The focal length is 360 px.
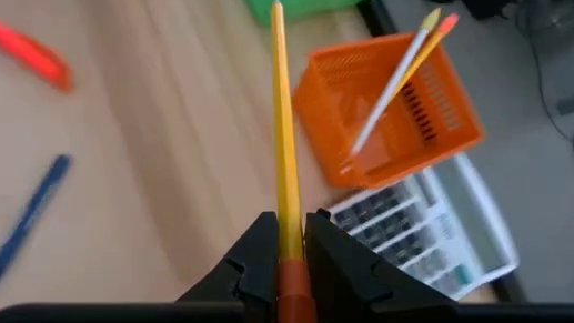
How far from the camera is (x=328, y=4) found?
347mm

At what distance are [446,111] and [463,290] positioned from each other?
159 mm

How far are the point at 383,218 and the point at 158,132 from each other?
0.630ft

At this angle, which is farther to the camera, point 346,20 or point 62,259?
point 346,20

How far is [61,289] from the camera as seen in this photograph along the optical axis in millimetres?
204

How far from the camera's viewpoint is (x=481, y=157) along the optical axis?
1.743 m

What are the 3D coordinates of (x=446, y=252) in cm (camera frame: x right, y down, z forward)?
(13.6, 7.8, 31.7)

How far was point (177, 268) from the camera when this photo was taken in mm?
238

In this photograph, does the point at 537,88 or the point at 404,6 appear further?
the point at 537,88

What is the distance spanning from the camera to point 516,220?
1.736 m

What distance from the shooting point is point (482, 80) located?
1.919m

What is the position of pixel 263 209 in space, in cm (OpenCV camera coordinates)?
(-1.9, 3.7, 28.0)

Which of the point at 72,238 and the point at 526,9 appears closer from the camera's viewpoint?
the point at 72,238

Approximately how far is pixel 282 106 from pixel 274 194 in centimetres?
15.7

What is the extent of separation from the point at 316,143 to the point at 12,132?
0.711 ft

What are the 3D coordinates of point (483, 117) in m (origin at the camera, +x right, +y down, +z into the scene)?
(0.960, -0.218, 1.837)

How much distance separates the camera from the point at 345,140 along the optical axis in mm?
261

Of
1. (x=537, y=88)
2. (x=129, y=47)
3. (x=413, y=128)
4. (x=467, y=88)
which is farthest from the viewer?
(x=537, y=88)

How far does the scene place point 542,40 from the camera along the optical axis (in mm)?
2314

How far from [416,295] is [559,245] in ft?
7.291

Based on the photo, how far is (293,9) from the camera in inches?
12.67

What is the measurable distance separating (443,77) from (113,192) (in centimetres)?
30.0

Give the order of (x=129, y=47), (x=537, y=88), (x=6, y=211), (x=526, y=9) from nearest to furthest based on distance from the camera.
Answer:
(x=6, y=211) < (x=129, y=47) < (x=537, y=88) < (x=526, y=9)
